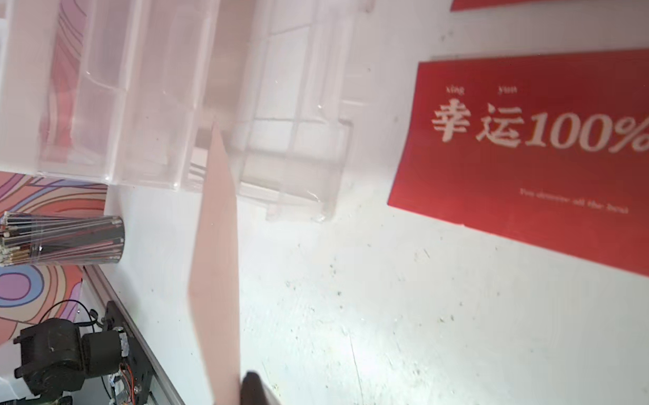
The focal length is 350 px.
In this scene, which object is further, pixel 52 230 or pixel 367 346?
pixel 52 230

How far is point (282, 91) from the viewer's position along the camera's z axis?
1.146 feet

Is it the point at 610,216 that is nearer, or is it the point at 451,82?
the point at 610,216

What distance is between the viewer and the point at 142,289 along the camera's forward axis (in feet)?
1.717

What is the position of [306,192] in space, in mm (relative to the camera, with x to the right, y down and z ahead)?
(-19, -9, 320)

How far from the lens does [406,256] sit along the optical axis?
0.856 ft

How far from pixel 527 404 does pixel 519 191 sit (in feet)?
0.344

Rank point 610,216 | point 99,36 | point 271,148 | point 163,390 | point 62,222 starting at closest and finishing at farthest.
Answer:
point 610,216 → point 99,36 → point 271,148 → point 163,390 → point 62,222

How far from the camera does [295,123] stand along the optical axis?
33.2 cm

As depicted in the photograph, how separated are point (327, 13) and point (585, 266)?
0.819 ft

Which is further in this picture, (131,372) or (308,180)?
(131,372)

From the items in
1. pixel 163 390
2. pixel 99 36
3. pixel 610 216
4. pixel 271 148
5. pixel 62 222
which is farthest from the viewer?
pixel 62 222

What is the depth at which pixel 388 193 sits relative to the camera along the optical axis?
10.75 inches

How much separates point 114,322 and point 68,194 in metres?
0.301

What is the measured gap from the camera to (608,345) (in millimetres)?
200

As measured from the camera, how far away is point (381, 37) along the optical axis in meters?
0.285

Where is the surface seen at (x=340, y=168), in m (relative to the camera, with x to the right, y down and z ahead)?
(0.009, -0.027, 0.300)

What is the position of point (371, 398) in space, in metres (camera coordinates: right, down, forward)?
(0.029, 0.130, 0.270)

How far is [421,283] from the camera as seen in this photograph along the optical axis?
0.834ft

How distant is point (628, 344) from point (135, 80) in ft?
1.113

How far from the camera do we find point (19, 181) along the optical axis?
0.595 metres

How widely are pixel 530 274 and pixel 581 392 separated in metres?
0.053

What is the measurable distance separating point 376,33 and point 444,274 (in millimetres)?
174
